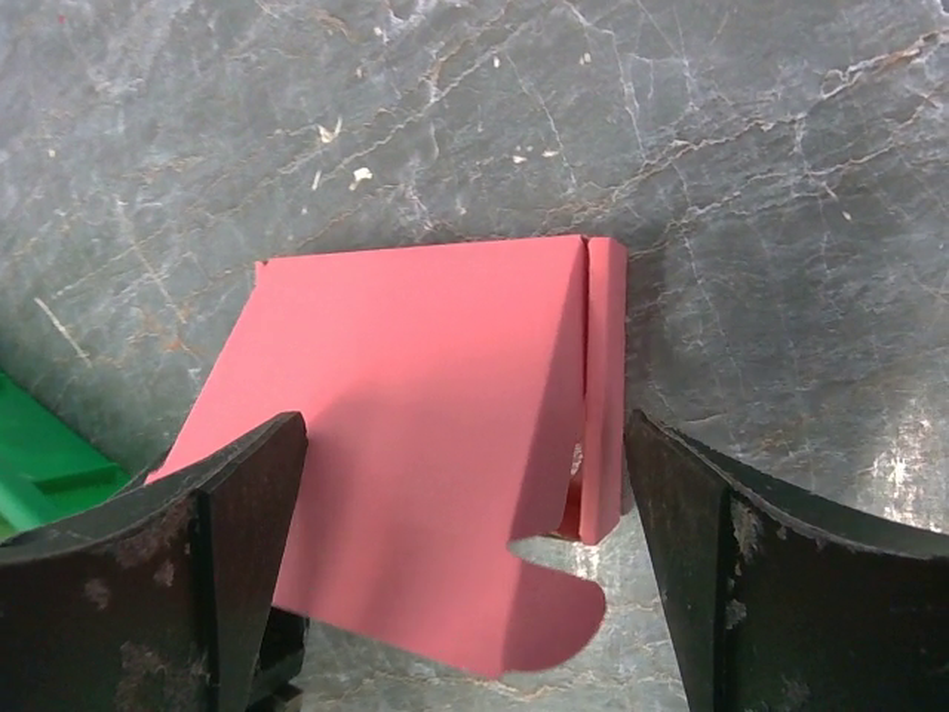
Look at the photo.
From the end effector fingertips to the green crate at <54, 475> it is 227 mm.
